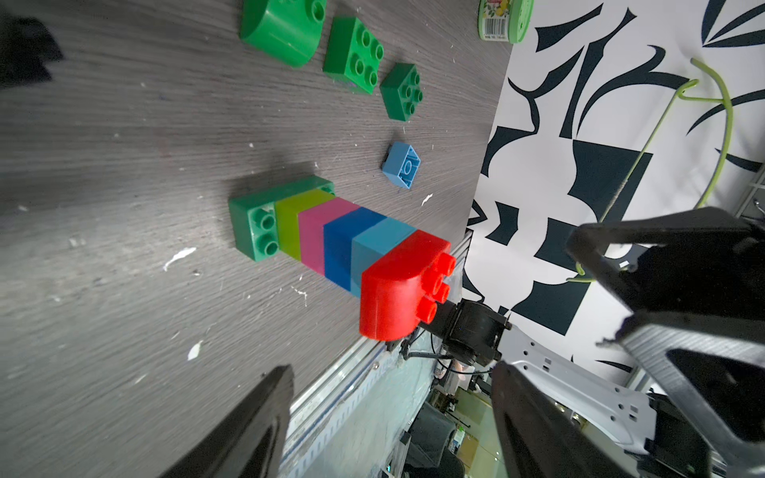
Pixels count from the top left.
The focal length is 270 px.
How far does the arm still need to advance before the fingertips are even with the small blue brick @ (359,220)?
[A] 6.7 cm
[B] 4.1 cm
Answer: A
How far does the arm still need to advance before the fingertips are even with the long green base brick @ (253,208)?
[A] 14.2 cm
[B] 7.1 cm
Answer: B
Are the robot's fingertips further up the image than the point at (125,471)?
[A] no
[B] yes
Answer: B
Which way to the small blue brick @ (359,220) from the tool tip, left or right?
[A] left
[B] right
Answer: A
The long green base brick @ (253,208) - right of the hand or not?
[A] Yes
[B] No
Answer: B
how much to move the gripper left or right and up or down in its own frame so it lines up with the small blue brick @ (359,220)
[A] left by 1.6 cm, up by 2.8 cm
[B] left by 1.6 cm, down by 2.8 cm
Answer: A
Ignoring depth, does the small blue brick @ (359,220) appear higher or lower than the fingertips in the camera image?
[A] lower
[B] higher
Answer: B
